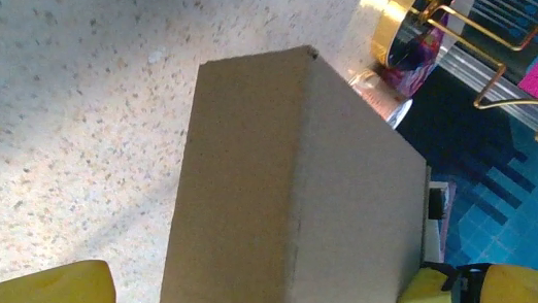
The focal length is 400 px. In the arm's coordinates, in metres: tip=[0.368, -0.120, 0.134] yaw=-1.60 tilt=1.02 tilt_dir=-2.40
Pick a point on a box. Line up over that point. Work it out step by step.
Box: pixel (294, 255)
Where the gripper would land: (13, 13)
Gap right in the image ≈ 0.006 m
Gap up in the image ≈ -0.010 m
Image right, in the arm's axes = (cos(yaw), sin(yaw)) = (cos(-1.60), sin(-1.60)) = (-0.029, -1.000)
Image up, in the arm's axes = (-sin(yaw), cos(yaw)) = (1.000, -0.029)
Move = gap right × image right + gap up × image up = 0.006 × (-0.029, -1.000) + (-0.010) × (1.000, -0.029) = (-0.010, -0.006) m
Target = tip + move = (0.368, -0.120) + (-0.010, -0.006) = (0.358, -0.126) m
Length of the move = √((-0.010)² + (-0.006)²) = 0.012 m
Lined up to begin with (within 0.02 m)? 0.012 < 0.02, so yes
